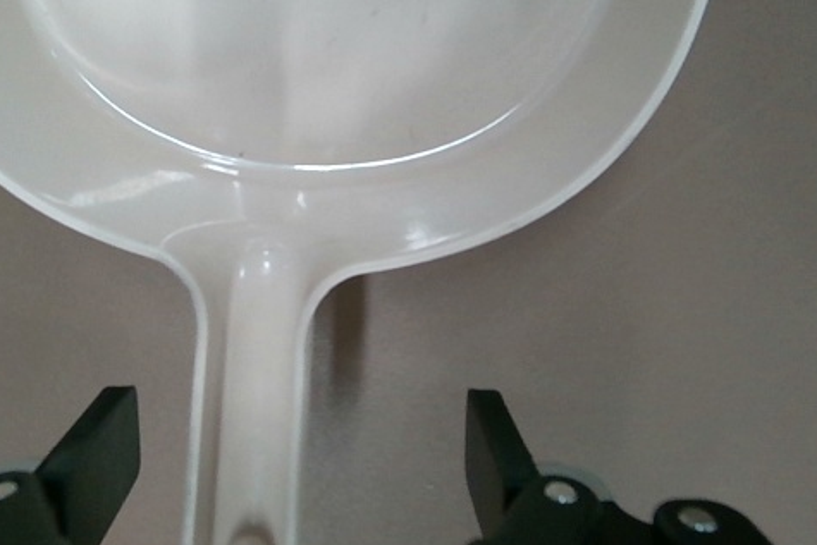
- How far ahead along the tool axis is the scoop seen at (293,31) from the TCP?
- 6.0 cm
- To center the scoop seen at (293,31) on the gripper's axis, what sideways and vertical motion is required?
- left by 0.6 cm; up by 10.7 cm
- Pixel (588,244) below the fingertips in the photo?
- no
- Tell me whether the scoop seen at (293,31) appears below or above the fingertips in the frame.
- above
